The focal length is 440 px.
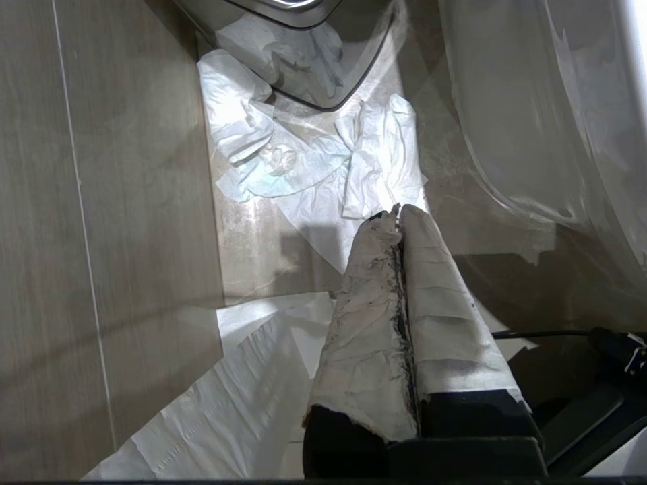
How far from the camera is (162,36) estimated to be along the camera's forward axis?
1.640 ft

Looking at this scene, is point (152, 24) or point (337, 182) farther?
point (337, 182)

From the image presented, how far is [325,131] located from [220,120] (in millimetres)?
136

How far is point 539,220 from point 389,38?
30.8 centimetres

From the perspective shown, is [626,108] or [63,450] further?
[63,450]

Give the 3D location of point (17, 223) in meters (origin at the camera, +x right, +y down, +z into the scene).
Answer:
(-0.189, -0.011, 0.286)

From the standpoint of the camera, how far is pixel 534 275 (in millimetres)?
563

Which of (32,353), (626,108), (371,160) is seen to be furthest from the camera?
(371,160)

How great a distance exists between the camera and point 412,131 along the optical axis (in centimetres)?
57.8

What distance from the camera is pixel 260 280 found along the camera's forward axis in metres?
0.62

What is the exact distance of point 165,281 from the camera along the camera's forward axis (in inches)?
18.55

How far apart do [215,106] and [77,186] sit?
0.27 meters

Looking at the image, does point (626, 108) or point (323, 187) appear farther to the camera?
point (323, 187)

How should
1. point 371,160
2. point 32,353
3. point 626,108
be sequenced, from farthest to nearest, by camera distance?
point 371,160, point 32,353, point 626,108

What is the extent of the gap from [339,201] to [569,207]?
0.28 meters

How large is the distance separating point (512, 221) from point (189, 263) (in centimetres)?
41.2

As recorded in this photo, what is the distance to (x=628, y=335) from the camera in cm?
45.3

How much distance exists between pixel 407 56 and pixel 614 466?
503 millimetres

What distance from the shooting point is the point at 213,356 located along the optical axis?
22.53 inches

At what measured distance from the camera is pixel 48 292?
0.31m

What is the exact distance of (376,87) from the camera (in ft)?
1.90

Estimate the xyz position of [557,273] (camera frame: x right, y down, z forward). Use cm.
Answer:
(30.8, 4.0, 56.0)

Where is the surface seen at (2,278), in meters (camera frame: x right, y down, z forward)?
(-0.187, 0.021, 0.269)
